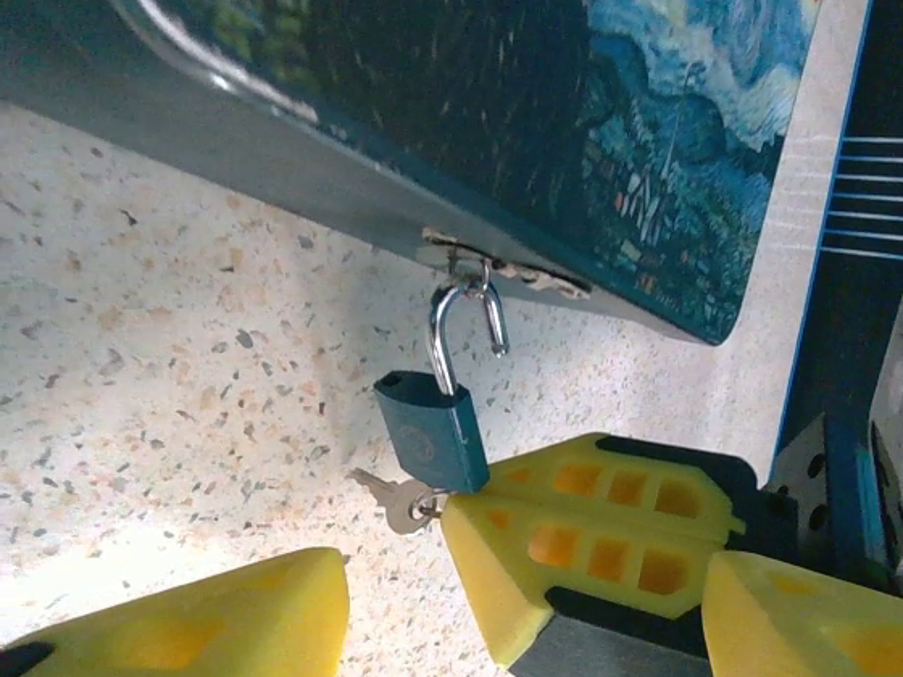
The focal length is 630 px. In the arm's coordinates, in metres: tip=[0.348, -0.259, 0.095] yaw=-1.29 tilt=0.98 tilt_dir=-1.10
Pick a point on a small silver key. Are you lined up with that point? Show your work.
Small silver key: pixel (403, 498)
Spot straight below the gripper: (217, 439)
Error right in the image ≈ 0.030 m
Error up in the image ≈ -0.020 m
Image right, in the arm's axes = (cos(yaw), sin(yaw)) = (cos(-1.29), sin(-1.29)) = (0.277, -0.961)
Image up, in the arm's axes = (-sin(yaw), cos(yaw)) = (0.961, 0.277)
Move = error right × image right + error up × image up = 0.030 × (0.277, -0.961) + (-0.020) × (0.961, 0.277) = (-0.011, -0.034) m
New position = tip + move = (0.348, -0.259) + (-0.011, -0.034) = (0.337, -0.293) m
Length of the move = √((-0.011)² + (-0.034)²) = 0.036 m
Lined up (within 0.02 m)? 0.036 ≥ 0.02, so no
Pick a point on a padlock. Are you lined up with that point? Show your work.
Padlock: pixel (428, 410)
Spot straight below the gripper: (217, 439)
Error right in the image ≈ 0.025 m
Error up in the image ≈ 0.008 m
Image right, in the arm's axes = (cos(yaw), sin(yaw)) = (cos(-1.29), sin(-1.29)) = (0.277, -0.961)
Image up, in the arm's axes = (-sin(yaw), cos(yaw)) = (0.961, 0.277)
Move = error right × image right + error up × image up = 0.025 × (0.277, -0.961) + 0.008 × (0.961, 0.277) = (0.015, -0.022) m
New position = tip + move = (0.348, -0.259) + (0.015, -0.022) = (0.363, -0.281) m
Length of the move = √(0.015² + (-0.022)²) = 0.027 m
Lined up (within 0.02 m)? 0.027 ≥ 0.02, so no
